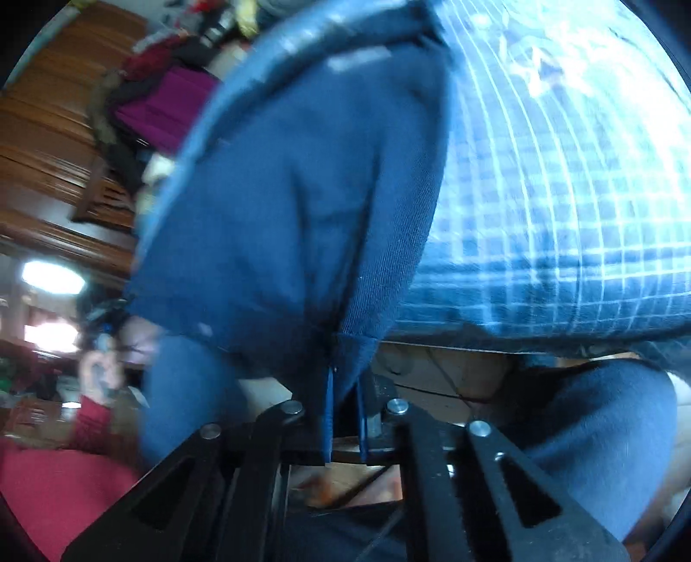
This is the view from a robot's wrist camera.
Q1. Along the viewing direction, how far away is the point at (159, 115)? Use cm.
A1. Estimated at 81.5 centimeters.

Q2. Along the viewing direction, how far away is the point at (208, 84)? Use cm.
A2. Estimated at 85.7 centimeters.

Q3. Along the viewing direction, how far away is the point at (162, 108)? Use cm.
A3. Estimated at 80.8 centimeters.

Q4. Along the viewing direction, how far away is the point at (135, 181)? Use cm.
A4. Estimated at 98.8 centimeters.

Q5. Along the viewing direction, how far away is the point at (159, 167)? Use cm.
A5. Estimated at 99.0 centimeters.

